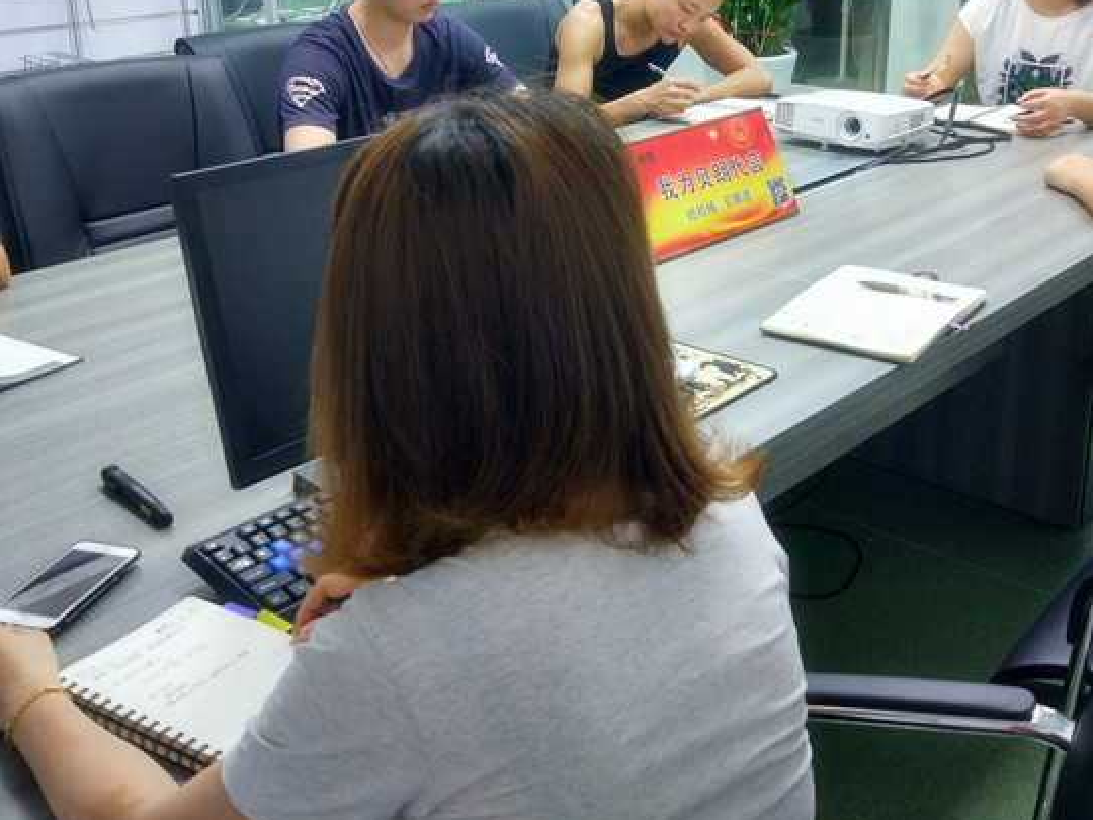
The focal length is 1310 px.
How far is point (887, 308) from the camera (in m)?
1.777
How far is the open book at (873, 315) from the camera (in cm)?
178.8
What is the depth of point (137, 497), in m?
1.313
